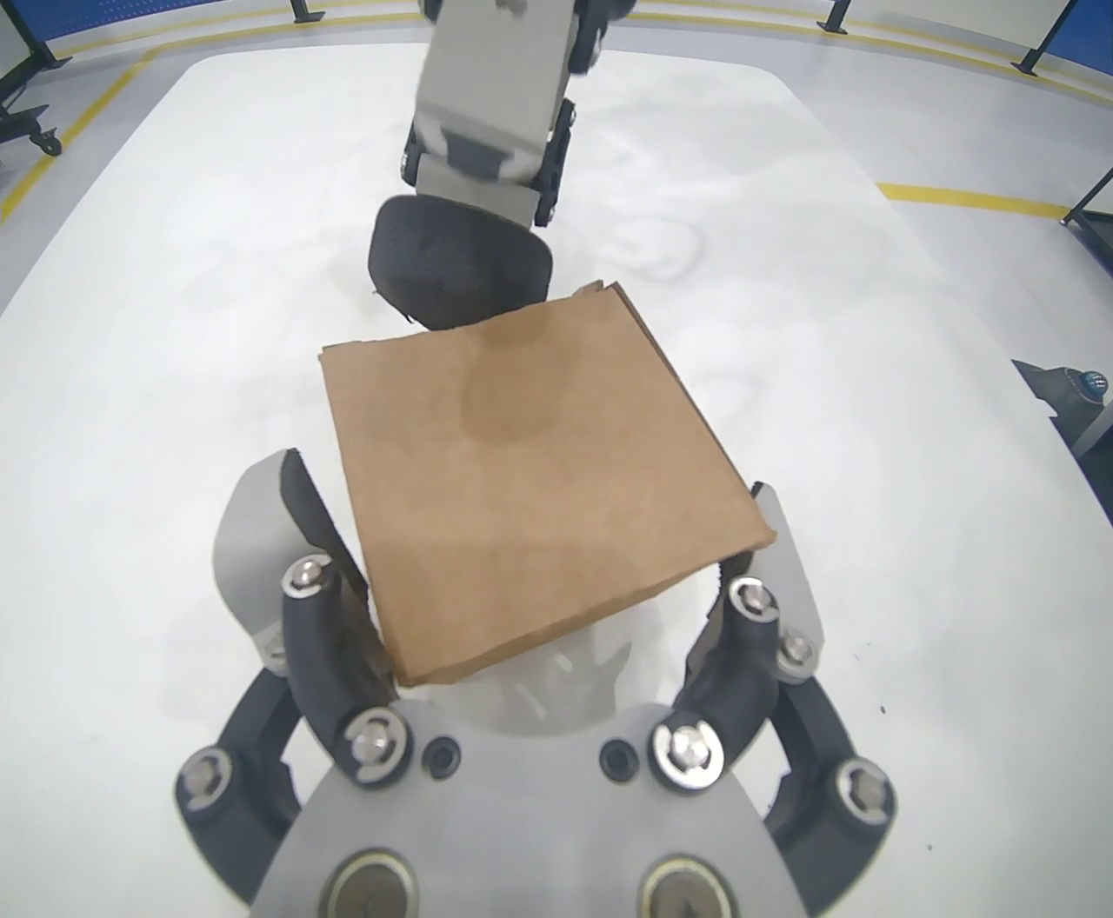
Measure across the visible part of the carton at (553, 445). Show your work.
Real size ~ 7.6 cm
Opposite edges: (357, 528), (685, 390)
Size in pixels = sqrt((685 - 357)**2 + (528 - 390)**2) = 356 px
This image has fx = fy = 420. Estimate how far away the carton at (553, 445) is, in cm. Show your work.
Distance = focal length * real size / size in pixels = 420 * 7.6 / 356 = 9.0 cm
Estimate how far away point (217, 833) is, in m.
0.056
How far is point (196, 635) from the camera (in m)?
0.141
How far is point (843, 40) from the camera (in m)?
2.024
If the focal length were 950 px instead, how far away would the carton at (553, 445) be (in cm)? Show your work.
Distance = focal length * real size / size in pixels = 950 * 7.6 / 356 = 20.3 cm
